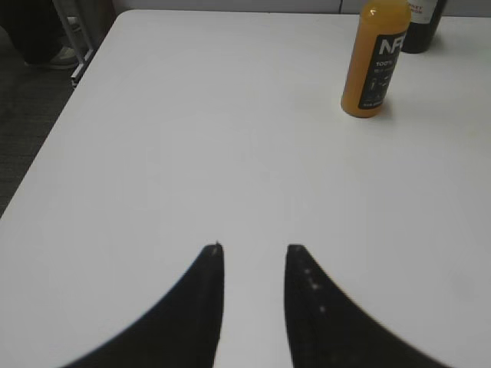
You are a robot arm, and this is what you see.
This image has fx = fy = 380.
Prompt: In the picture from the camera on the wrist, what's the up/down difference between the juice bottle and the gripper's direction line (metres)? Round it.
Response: 0.04 up

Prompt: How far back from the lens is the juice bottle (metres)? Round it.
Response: 0.44

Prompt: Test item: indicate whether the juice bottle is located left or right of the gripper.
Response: right

